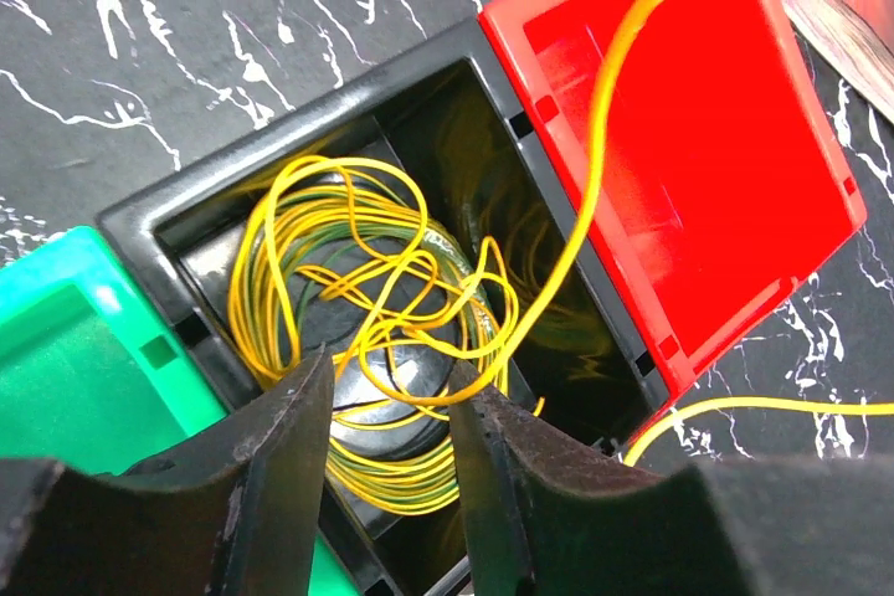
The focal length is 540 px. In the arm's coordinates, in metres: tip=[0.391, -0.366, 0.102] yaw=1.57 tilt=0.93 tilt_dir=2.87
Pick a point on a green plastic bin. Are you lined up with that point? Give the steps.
Green plastic bin: pixel (41, 366)
Where the gripper would land, going straight down: (326, 348)
Error right in the image ≈ -0.103 m
Error up in the image ≈ -0.004 m
Image right, in the arm's axes = (cos(yaw), sin(yaw)) = (cos(1.57), sin(1.57)) = (0.001, 1.000)
Image up, in the arm's axes = (-sin(yaw), cos(yaw)) = (-1.000, 0.001)
Move = error right × image right + error up × image up = -0.103 × (0.001, 1.000) + (-0.004) × (-1.000, 0.001) = (0.004, -0.103) m
New position = tip + move = (0.391, -0.366) + (0.004, -0.103) = (0.395, -0.469) m
Length of the move = √(0.004² + (-0.103)²) = 0.103 m
Lined up (within 0.02 m)? 0.103 ≥ 0.02, so no
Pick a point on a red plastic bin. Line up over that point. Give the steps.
Red plastic bin: pixel (713, 236)
Where the gripper would land, going straight down: (326, 348)
Error right in the image ≈ 0.195 m
Error up in the image ≈ 0.053 m
Image right, in the arm's axes = (cos(yaw), sin(yaw)) = (cos(1.57), sin(1.57)) = (0.001, 1.000)
Image up, in the arm's axes = (-sin(yaw), cos(yaw)) = (-1.000, 0.001)
Move = error right × image right + error up × image up = 0.195 × (0.001, 1.000) + 0.053 × (-1.000, 0.001) = (-0.053, 0.195) m
New position = tip + move = (0.391, -0.366) + (-0.053, 0.195) = (0.338, -0.171) m
Length of the move = √((-0.053)² + 0.195²) = 0.202 m
Lined up already (within 0.02 m)? 0.202 ≥ 0.02, so no
